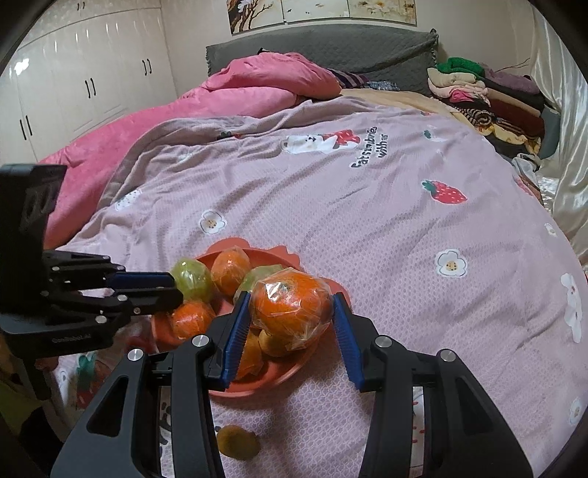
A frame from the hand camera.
Along the viewing direction, how far away is the plate seen at (264, 382)? 12.4 centimetres
Measure the spot at pixel (325, 272) to the plate seen at (264, 382), straight line. 10.6 centimetres
What distance is the spot at pixel (264, 273) from the camera at? 17.1 centimetres
